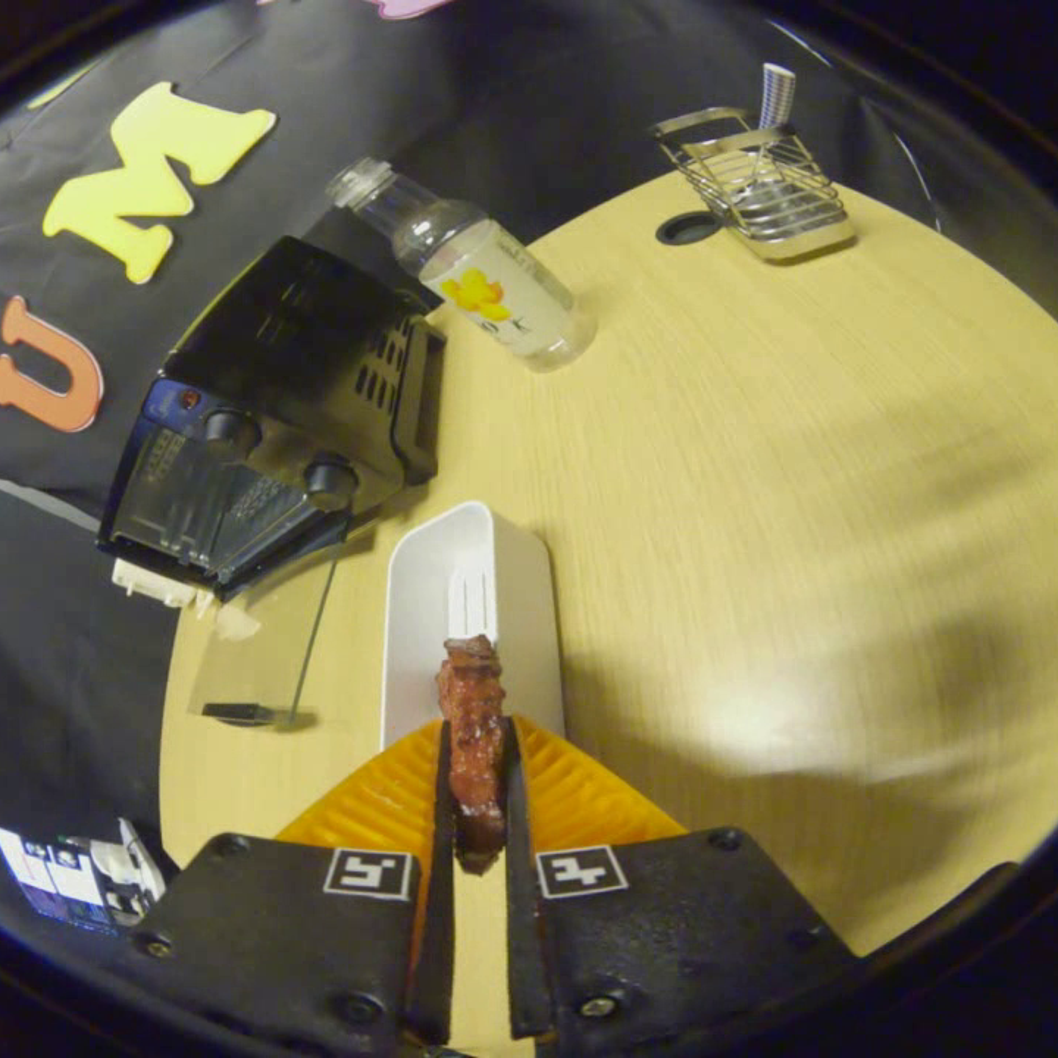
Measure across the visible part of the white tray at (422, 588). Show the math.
Real size ≈ 7.3 cm
Opposite edges: (384, 626), (555, 617)
Apparent size = √((555 − 384)² + (626 − 617)²) = 171 px
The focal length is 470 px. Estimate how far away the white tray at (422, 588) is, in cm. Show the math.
Distance = focal length × real size / apparent size = 470 × 7.3 / 171 = 20.1 cm
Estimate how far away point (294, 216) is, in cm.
43.0
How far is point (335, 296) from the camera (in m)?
0.311
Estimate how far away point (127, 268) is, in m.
0.449
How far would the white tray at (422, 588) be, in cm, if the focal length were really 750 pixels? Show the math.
Distance = focal length × real size / apparent size = 750 × 7.3 / 171 = 32.0 cm
